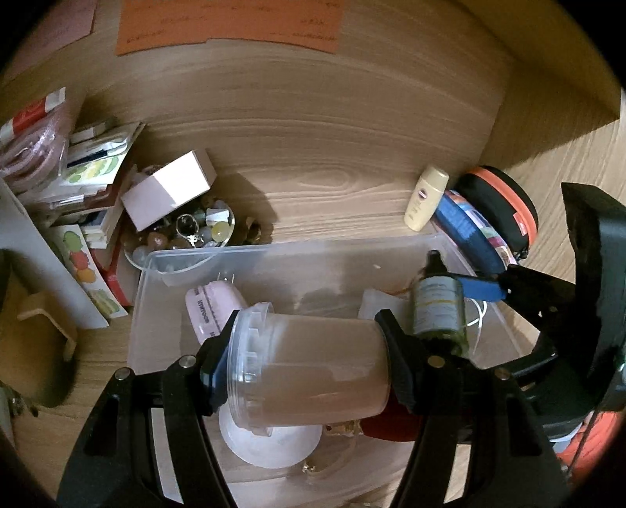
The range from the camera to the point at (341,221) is 330 millimetres.
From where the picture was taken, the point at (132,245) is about 161 millimetres away.
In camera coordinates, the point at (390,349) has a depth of 93 millimetres.
